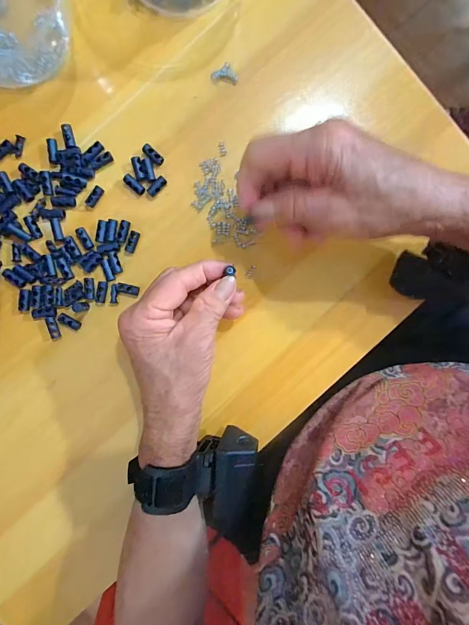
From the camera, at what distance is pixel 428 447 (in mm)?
235

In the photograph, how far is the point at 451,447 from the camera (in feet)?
0.749

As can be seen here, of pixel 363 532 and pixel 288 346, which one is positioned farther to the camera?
pixel 288 346

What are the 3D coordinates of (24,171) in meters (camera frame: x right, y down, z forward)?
(-0.171, -0.115, 0.266)

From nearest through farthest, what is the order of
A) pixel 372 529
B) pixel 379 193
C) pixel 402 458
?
1. pixel 379 193
2. pixel 372 529
3. pixel 402 458

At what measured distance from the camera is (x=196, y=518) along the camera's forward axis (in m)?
0.267

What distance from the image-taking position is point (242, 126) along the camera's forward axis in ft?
0.905

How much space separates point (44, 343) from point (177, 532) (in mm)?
190

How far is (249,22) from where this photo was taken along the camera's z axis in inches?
10.79

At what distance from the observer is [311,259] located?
287 millimetres

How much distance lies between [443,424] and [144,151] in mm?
317

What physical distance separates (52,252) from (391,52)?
0.333 meters

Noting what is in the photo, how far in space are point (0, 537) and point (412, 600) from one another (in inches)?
13.27

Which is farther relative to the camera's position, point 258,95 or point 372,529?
point 258,95

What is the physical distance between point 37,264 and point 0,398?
125 mm

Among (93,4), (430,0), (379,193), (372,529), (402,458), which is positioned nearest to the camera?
(379,193)

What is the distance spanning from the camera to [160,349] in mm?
221

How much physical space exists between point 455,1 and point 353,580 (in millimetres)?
1258

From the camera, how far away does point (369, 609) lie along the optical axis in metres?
0.185

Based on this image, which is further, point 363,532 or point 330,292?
point 330,292

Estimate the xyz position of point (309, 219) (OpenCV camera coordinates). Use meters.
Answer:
(0.047, -0.059, 0.207)

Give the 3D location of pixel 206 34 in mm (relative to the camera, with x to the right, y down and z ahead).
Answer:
(-23, -231, 272)

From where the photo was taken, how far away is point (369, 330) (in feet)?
0.960
